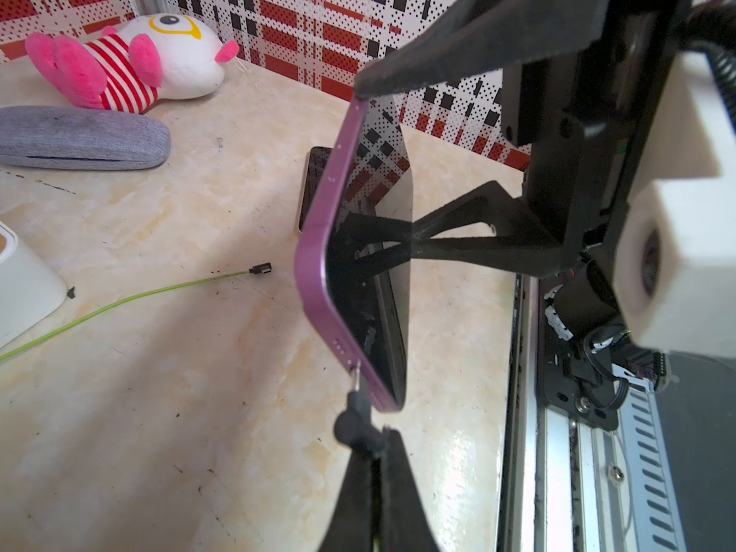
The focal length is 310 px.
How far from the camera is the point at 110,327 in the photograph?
253 millimetres

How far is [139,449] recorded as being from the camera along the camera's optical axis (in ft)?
0.702

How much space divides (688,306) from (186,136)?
0.473 metres

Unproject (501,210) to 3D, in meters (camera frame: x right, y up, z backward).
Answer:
(0.074, 0.034, -0.168)

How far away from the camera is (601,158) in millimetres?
118

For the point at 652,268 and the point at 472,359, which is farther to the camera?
the point at 472,359

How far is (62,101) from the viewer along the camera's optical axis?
1.281 ft

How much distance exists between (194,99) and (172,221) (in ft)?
0.727

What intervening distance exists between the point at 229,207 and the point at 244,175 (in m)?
0.053

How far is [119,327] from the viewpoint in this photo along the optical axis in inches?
10.01

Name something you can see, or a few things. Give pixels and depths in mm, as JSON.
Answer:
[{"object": "dark plug", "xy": [353, 418], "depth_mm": 75}]

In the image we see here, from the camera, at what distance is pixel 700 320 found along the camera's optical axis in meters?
0.070

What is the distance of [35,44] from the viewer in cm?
33.7

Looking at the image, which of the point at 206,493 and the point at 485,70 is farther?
the point at 206,493

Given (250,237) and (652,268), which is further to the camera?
(250,237)

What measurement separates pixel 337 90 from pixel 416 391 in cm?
52.6

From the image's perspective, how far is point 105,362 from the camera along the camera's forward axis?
0.239 m

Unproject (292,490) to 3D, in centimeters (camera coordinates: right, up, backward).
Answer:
(-5.1, -13.7, -21.5)
